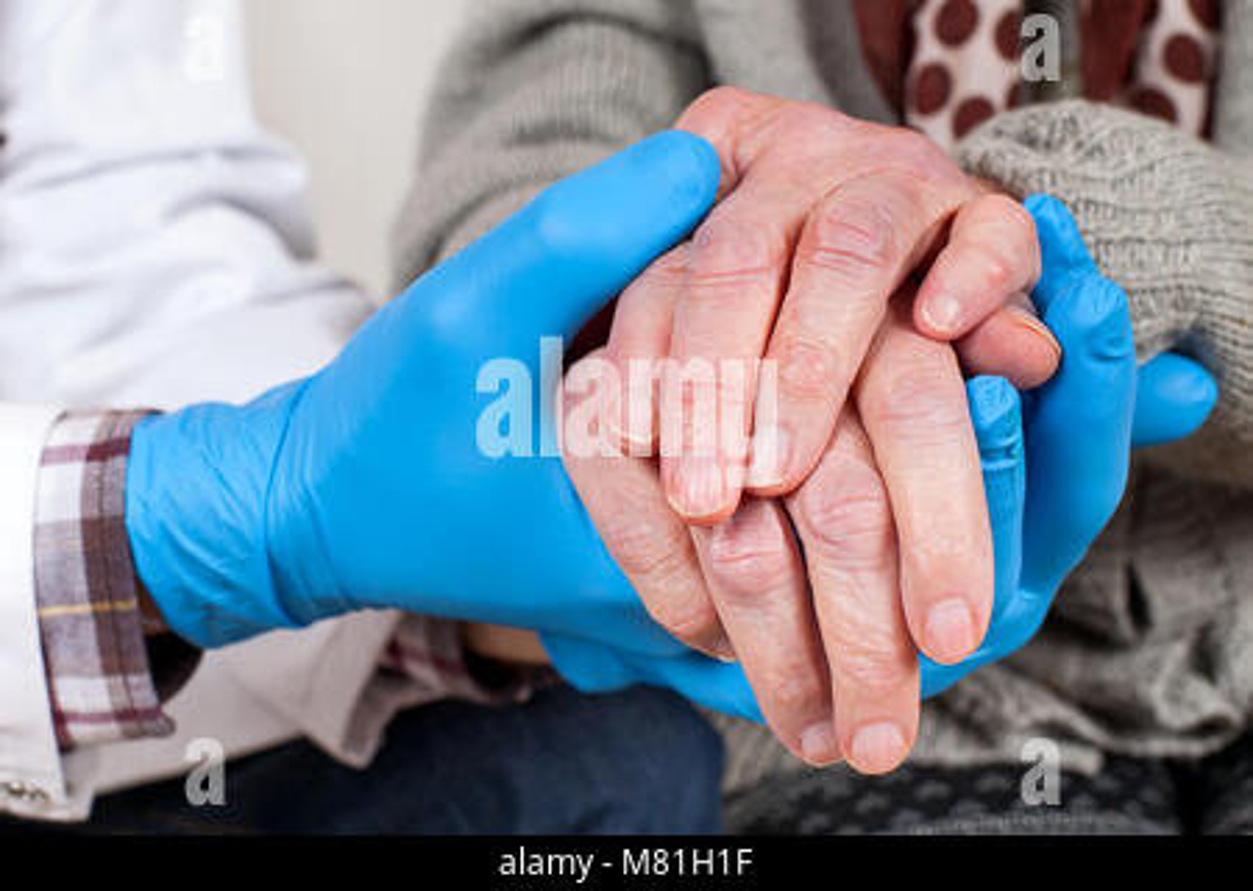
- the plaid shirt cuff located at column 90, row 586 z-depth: 44.9 cm.
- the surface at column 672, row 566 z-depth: 40.9 cm.
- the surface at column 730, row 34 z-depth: 54.5 cm.
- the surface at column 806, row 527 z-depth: 39.0 cm.
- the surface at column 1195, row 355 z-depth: 46.5 cm.
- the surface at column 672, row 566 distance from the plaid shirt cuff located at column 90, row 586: 13.7 cm.
